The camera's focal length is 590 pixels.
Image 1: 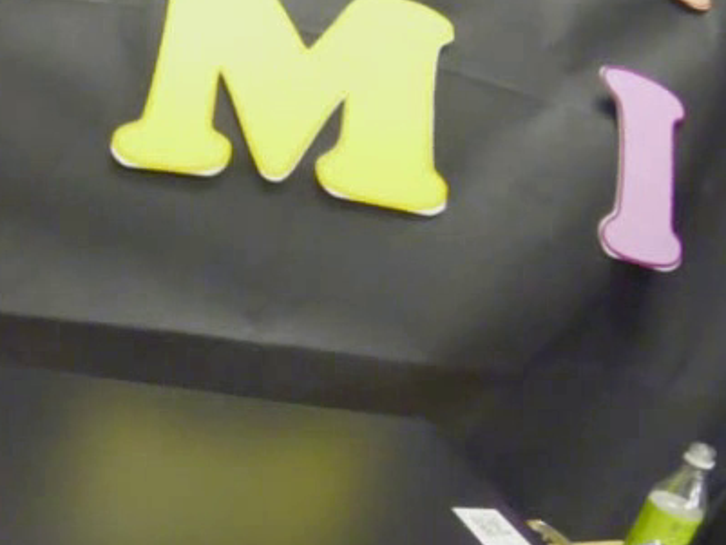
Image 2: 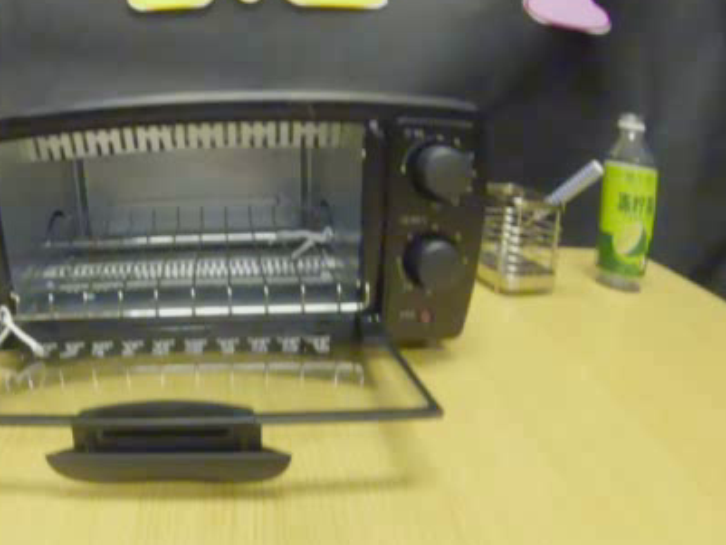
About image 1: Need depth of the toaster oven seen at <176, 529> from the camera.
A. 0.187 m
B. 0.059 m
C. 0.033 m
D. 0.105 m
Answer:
A
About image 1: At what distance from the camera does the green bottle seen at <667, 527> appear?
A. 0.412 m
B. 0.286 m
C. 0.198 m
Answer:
A
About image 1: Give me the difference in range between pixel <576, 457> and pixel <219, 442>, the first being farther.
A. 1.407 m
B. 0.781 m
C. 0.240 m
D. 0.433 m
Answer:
D
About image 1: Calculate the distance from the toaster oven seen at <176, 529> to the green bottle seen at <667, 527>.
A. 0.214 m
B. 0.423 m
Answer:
B
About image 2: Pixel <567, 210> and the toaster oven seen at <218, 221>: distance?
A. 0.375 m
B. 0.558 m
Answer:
B
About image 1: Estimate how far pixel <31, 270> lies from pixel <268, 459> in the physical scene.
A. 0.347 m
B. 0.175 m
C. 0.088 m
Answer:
A
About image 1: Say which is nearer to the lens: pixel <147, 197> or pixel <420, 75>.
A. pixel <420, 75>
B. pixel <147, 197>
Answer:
B
